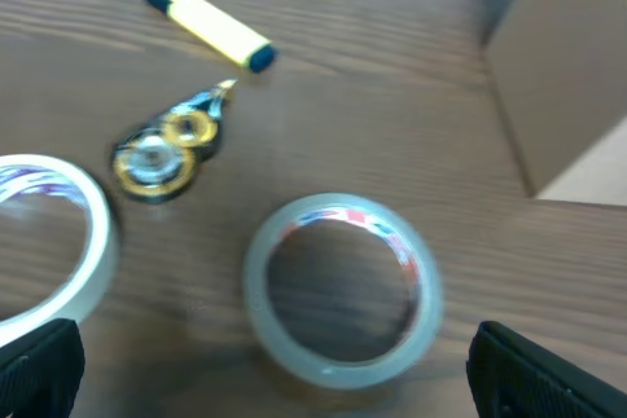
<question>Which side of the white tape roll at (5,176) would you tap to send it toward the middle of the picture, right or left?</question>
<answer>left</answer>
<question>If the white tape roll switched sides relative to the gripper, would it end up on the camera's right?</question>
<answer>yes</answer>
